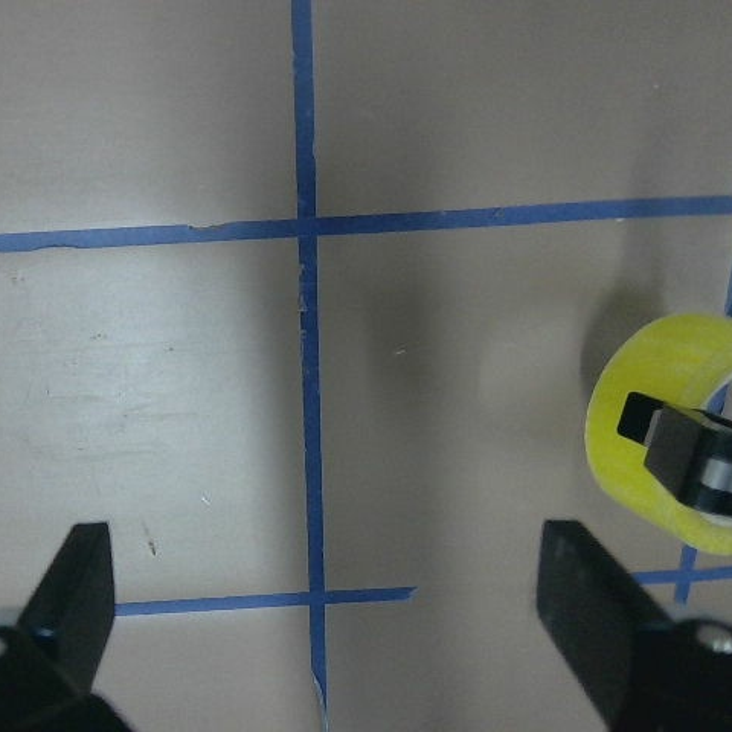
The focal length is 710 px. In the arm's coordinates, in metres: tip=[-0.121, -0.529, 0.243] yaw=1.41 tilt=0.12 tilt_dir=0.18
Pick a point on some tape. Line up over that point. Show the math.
Tape: pixel (682, 357)
Where the gripper would land: (285, 294)
Gap right in the image ~ 0.185 m
Gap up in the image ~ -0.021 m
Image right, in the arm's axes = (cos(yaw), sin(yaw)) = (cos(1.41), sin(1.41)) = (0.160, 0.987)
Image up, in the arm's axes = (-sin(yaw), cos(yaw)) = (-0.987, 0.160)
Move = gap right * image right + gap up * image up = 0.185 * (0.160, 0.987) + (-0.021) * (-0.987, 0.160) = (0.050, 0.179) m
New position = tip + move = (-0.121, -0.529) + (0.050, 0.179) = (-0.071, -0.350) m
Distance to move = sqrt(0.050**2 + 0.179**2) = 0.186 m
Lined up before moving (within 0.02 m)? 0.186 >= 0.02, so no
